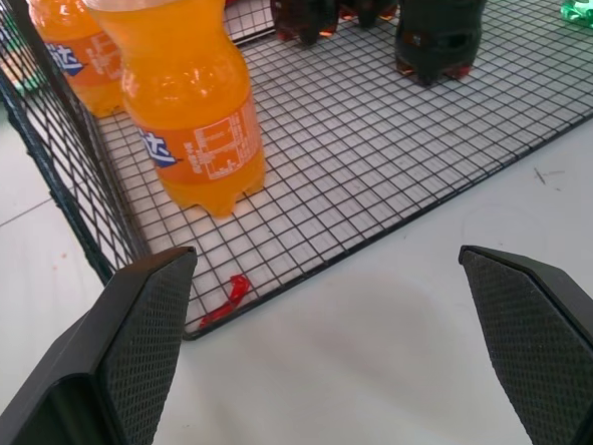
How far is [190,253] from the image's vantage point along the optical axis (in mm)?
102

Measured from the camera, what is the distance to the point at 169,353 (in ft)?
0.275

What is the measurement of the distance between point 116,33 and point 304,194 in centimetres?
12.5

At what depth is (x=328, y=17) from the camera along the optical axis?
334mm

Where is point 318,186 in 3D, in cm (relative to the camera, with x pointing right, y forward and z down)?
(1.3, 23.9, -2.1)

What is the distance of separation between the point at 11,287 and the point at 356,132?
8.89 inches

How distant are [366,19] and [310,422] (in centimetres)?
34.3

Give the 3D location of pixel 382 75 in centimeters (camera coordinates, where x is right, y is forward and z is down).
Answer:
(6.8, 31.3, -11.7)

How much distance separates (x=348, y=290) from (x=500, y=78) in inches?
8.52

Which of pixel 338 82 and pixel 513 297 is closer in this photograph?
pixel 513 297

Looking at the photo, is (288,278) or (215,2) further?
(288,278)

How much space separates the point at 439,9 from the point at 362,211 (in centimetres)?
14.6

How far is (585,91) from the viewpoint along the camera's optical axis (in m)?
0.275

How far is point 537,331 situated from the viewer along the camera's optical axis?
0.241 feet

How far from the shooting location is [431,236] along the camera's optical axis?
0.676 feet

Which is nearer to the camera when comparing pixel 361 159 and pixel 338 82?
pixel 361 159

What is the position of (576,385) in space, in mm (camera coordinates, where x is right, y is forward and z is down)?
(45, 63, 26)

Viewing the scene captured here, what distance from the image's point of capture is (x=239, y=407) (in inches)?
6.23

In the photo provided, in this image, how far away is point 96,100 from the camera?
301 millimetres

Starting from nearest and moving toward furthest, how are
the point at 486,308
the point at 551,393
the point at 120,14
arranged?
the point at 551,393, the point at 486,308, the point at 120,14

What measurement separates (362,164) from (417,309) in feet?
0.336

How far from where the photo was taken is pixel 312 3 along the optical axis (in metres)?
0.320

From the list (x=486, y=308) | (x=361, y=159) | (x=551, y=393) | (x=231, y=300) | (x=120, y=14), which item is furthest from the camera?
(x=361, y=159)
